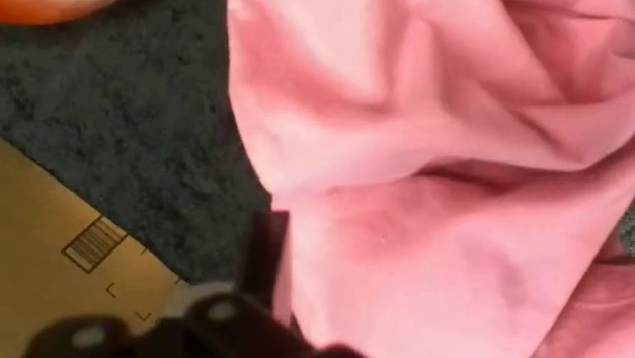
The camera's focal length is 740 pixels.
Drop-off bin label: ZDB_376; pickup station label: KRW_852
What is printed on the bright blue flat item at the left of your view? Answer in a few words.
It's yellowish-tan, with dark line markings.
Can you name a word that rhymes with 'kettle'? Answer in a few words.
Metal, nearly; 'settle' rhymes exactly.
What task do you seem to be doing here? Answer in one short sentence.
I seem to be handling a crumpled pink cloth with my gripper.
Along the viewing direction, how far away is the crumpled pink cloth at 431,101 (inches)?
~7.3 inches
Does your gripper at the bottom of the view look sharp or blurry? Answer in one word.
Blurry
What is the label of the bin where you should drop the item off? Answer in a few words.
ZDB_376
